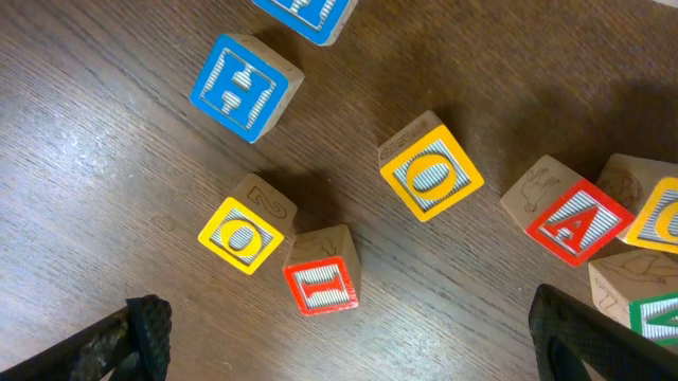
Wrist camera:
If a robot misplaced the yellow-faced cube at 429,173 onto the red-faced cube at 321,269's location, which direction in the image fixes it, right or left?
right
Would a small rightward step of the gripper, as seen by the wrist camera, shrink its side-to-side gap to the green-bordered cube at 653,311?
yes
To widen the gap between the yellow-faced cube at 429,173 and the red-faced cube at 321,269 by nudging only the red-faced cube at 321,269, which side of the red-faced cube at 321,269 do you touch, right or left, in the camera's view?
right
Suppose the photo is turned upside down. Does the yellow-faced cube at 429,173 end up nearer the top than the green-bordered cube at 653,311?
no
